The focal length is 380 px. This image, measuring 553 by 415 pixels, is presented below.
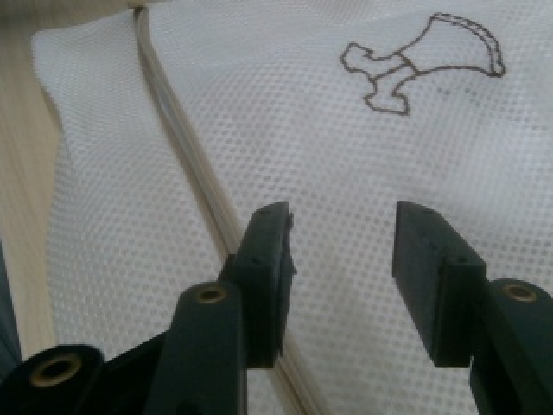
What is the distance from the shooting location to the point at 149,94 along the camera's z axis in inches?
9.31

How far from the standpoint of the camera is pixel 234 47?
25.0 centimetres

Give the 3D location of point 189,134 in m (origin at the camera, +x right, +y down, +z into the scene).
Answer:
(-0.046, -0.039, 0.203)

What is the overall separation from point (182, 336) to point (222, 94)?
170 mm

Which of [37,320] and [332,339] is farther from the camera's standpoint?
[37,320]

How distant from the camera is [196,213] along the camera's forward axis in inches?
7.22

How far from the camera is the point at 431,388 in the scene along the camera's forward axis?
0.131 metres

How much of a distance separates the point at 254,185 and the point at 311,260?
0.045m

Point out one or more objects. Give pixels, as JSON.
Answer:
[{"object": "mesh", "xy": [462, 130]}]

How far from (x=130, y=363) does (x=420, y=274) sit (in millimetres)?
59

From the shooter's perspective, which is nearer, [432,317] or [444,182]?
[432,317]

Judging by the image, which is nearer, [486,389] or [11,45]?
[486,389]

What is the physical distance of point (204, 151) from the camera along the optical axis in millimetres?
195

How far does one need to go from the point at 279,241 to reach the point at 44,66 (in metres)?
0.257

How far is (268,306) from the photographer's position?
0.073m

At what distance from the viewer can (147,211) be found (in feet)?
0.622

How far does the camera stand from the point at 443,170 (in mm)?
171

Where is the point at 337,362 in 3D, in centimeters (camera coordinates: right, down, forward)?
(2.4, 6.0, 14.3)
